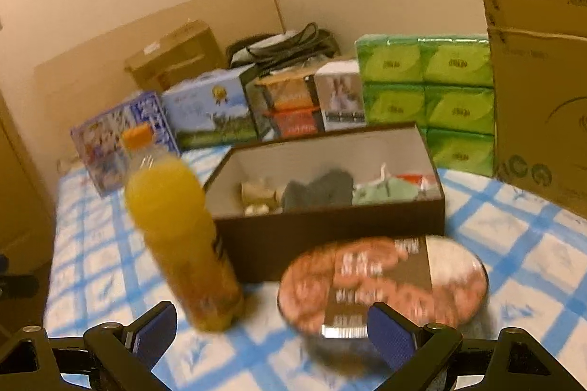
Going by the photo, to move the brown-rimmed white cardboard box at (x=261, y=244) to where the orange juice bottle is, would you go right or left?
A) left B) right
A
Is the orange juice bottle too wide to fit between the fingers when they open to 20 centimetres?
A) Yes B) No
B
